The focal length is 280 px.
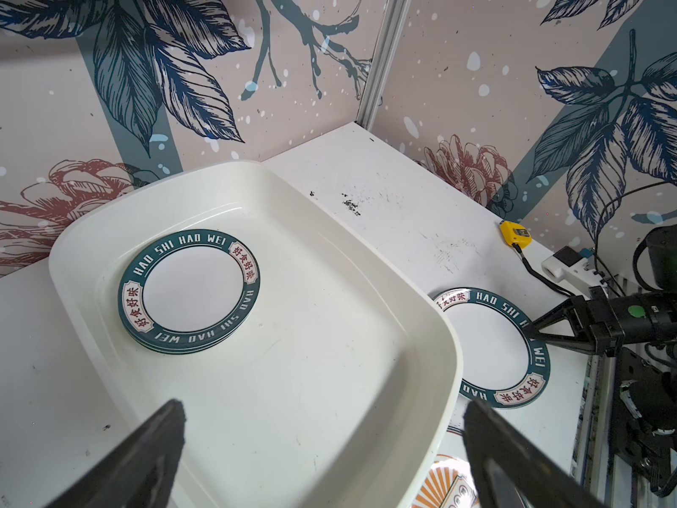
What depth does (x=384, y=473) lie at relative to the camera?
1.025 feet

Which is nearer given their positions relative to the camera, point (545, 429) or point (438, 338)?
point (438, 338)

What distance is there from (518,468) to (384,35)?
86.6 cm

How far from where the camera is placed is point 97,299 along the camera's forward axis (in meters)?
0.353

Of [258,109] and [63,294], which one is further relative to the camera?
[258,109]

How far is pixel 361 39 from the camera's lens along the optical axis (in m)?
0.689

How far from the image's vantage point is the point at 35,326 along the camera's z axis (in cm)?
33.7

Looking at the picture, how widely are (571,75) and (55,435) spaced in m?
0.925

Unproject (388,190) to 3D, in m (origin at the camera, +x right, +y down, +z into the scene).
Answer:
(0.116, -0.141, 0.676)

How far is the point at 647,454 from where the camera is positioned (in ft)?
1.411

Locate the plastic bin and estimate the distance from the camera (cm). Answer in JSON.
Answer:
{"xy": [315, 387], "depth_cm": 37.0}

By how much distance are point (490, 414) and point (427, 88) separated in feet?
2.622

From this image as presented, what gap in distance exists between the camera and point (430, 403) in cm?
34.7

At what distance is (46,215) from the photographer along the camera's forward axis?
1.244ft

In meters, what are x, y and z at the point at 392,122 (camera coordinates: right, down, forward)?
(0.157, -0.362, 0.838)

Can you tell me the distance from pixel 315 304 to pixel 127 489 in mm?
381

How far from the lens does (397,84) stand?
77.9 cm

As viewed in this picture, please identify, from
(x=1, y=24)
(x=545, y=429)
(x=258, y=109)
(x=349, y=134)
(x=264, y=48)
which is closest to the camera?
(x=1, y=24)
